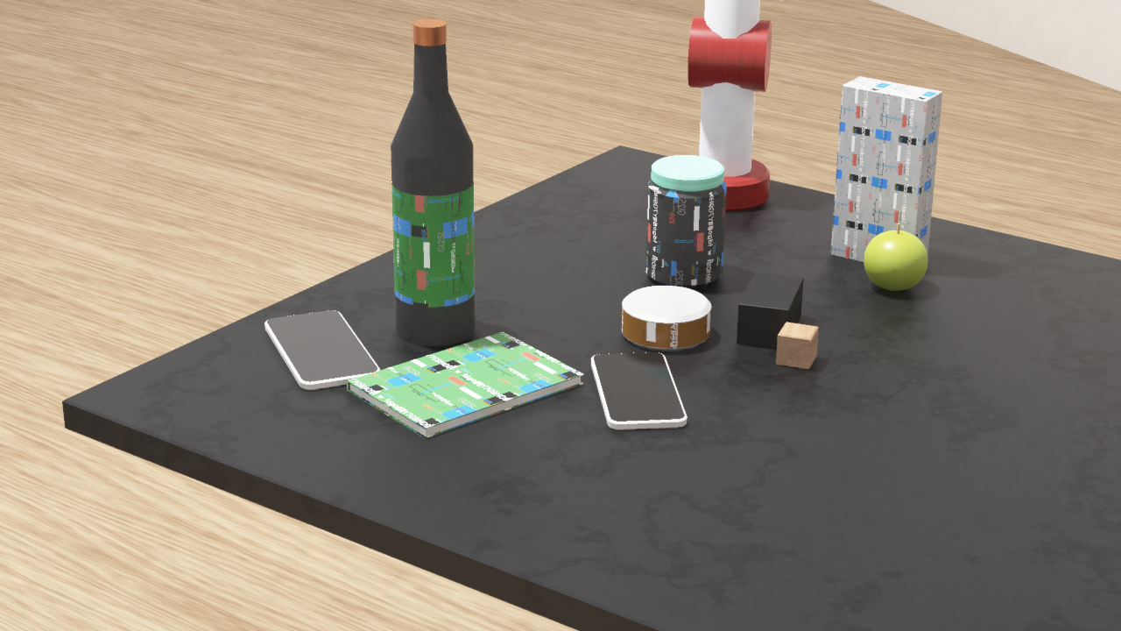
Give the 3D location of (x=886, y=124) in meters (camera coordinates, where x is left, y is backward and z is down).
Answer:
(-0.330, -1.947, -0.194)

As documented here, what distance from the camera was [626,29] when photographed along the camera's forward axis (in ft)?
17.57

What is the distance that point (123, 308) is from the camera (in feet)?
11.59

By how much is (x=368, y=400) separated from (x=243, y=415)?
11.0cm

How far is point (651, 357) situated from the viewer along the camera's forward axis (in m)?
1.77

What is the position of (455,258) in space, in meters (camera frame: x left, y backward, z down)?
(0.097, -1.786, -0.052)

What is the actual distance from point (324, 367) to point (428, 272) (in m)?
0.13

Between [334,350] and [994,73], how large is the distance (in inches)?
139.15

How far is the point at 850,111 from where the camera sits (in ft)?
6.45

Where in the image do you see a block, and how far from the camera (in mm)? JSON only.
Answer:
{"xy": [768, 308], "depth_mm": 1800}

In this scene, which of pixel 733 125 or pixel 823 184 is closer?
pixel 733 125

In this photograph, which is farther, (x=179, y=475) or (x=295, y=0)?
(x=295, y=0)

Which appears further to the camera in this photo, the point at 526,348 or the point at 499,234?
the point at 499,234

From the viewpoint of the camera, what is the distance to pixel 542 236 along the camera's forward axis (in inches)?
81.85

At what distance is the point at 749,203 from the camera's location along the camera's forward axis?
2.15 metres

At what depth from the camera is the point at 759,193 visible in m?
2.16

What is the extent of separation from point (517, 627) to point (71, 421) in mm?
988

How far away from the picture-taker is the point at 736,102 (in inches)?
83.56
